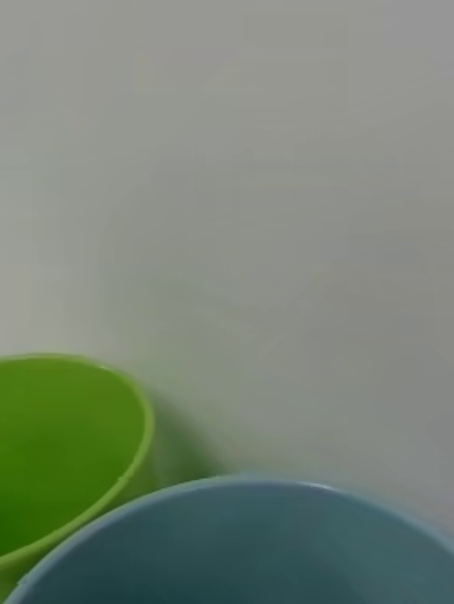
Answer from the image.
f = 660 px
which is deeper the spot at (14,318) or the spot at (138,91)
the spot at (14,318)

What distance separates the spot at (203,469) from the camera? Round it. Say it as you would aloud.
fourteen inches

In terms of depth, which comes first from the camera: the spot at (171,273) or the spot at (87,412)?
the spot at (171,273)

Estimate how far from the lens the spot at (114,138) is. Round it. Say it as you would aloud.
twelve inches

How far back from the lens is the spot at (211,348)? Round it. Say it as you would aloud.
thirteen inches

